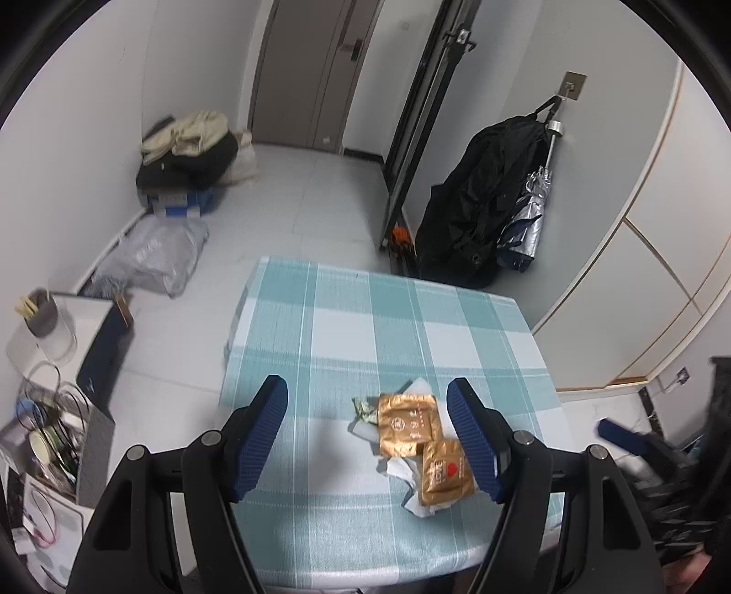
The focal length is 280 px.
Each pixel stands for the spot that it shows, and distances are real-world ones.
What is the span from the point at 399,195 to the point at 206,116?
987 mm

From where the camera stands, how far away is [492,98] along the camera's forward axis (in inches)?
24.67

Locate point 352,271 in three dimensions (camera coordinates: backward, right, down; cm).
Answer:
(-40.0, -1.6, -5.7)

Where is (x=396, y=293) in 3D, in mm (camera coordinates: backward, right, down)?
(-394, 45, -25)

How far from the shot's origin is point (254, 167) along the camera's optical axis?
134.4cm

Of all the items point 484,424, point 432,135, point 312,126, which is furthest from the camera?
point 312,126

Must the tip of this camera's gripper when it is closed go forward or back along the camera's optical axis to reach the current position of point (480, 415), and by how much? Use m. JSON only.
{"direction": "back", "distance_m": 0.048}

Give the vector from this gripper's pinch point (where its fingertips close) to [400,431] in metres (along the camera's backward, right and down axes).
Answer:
(-0.105, 0.033, 0.073)

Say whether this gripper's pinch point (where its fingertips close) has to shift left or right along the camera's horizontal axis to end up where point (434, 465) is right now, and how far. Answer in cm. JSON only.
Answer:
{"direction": "right", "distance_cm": 6.2}

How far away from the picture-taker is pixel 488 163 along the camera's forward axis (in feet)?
1.45

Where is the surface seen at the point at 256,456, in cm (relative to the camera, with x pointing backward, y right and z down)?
(-7.4, -3.3, 4.5)

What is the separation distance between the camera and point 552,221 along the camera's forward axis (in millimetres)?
443

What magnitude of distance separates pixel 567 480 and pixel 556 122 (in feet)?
2.04

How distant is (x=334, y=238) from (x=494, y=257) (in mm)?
816

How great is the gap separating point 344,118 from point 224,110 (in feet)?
3.22

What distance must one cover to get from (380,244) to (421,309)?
85.6 cm

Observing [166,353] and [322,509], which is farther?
[166,353]

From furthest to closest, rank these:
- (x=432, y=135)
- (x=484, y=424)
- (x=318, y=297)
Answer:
(x=432, y=135) → (x=318, y=297) → (x=484, y=424)

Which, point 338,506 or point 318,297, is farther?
point 318,297

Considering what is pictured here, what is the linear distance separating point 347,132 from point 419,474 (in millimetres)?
2470

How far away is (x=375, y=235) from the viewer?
131.7cm

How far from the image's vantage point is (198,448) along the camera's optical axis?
6.3 centimetres

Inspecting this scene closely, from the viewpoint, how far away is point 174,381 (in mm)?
602

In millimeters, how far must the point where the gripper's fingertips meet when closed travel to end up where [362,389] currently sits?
157

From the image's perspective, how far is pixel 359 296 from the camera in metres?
0.37

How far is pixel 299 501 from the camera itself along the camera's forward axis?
19.0cm

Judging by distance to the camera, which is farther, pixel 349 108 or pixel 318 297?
pixel 349 108
